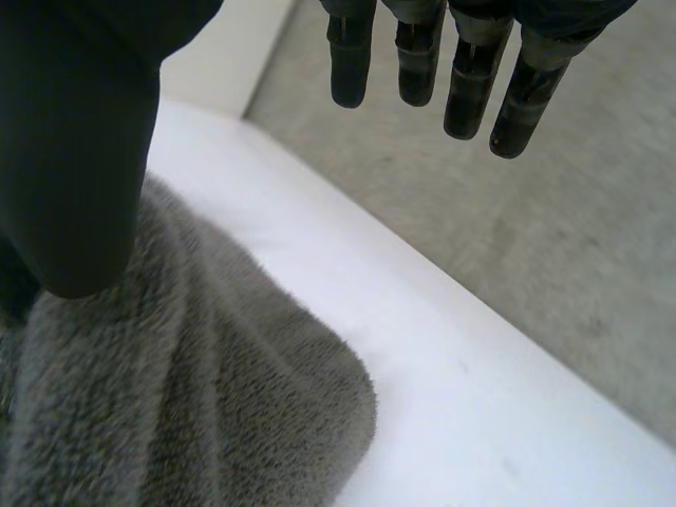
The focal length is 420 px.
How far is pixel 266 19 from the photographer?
815 mm

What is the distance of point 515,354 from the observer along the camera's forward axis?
54.9cm

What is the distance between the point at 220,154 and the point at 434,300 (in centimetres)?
39.1

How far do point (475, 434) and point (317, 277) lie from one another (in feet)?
0.719

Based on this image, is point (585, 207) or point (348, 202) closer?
point (585, 207)

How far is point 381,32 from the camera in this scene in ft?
2.431

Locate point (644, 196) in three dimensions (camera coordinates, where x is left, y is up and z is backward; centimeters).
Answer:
(-41.1, 7.0, -54.6)

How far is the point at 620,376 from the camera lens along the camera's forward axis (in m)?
0.570

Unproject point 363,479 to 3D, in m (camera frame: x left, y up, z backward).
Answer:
(-0.019, -0.150, -0.271)

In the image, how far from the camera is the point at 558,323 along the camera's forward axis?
23.98 inches

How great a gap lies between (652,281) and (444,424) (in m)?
0.394

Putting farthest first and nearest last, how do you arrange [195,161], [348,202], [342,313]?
[348,202], [195,161], [342,313]

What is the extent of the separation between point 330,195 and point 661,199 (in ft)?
1.577

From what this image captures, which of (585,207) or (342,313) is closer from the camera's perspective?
(342,313)

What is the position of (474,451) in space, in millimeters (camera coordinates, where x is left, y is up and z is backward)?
(-118, -169, -346)

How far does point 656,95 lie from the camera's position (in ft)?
1.748

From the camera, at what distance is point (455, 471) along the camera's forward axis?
316 mm

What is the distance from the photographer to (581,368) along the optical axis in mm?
595

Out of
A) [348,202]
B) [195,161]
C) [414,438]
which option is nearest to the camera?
[414,438]

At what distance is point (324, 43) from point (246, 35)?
0.501ft

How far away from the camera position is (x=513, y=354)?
1.788 ft

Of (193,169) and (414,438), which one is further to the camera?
(193,169)

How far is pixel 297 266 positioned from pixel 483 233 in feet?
1.129
